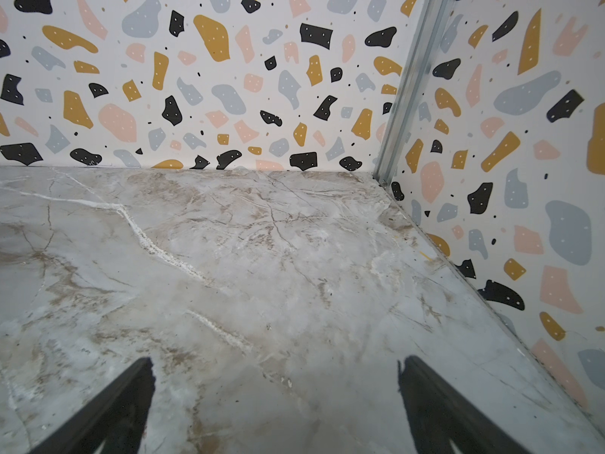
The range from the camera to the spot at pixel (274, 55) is 0.40 meters.
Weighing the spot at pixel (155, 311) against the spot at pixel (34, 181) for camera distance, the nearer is the spot at pixel (155, 311).
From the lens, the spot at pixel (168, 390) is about 0.17 meters away.
